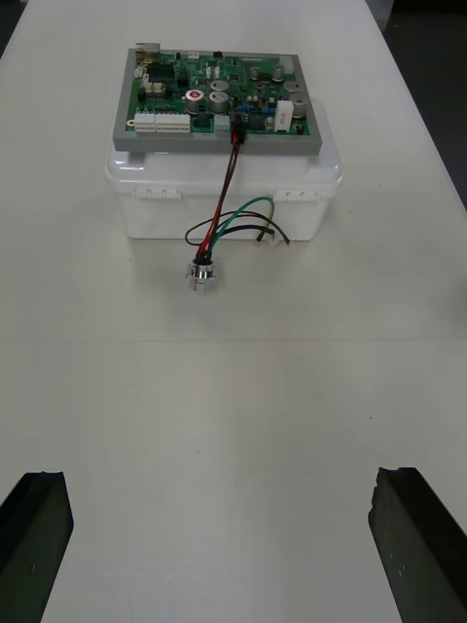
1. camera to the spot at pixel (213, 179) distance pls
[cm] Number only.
38.1
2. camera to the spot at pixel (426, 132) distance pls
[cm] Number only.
63.9
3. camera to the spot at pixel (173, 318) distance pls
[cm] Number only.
42.7
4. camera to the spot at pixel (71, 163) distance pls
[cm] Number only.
53.7
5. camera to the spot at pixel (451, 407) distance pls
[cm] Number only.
40.0
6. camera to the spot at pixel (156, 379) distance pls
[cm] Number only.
39.2
